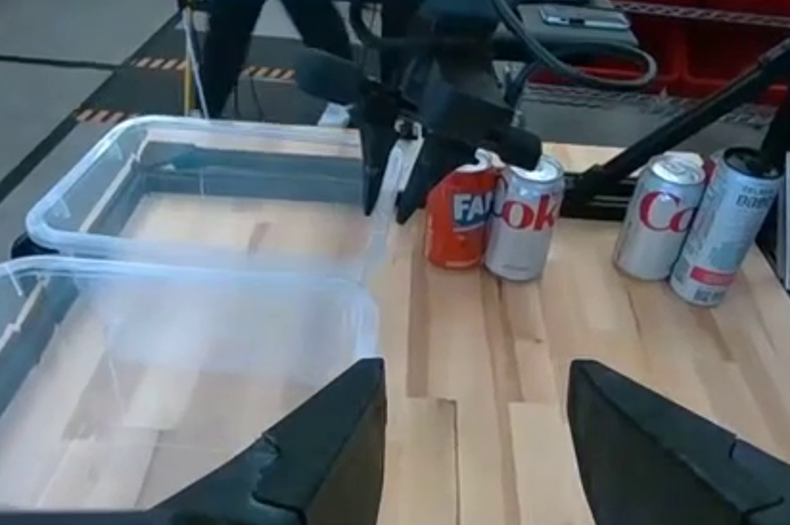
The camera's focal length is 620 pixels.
Query: Which way in the image should the red can at 459,200 be dragged so it ends up nearer the silver can at 668,194, left or right?
Result: right
Query: Keeping the silver can at 668,194 visible while masking the red can at 459,200, from which side of the image should a card slide in: left or right?
Result: left
